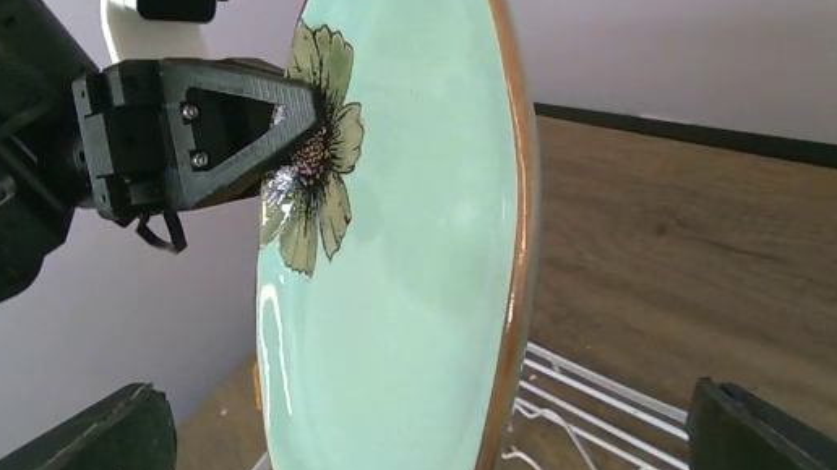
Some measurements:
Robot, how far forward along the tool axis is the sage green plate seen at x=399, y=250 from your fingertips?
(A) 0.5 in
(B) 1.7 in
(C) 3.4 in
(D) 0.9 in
(C)
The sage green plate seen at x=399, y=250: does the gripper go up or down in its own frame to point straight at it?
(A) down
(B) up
(A)
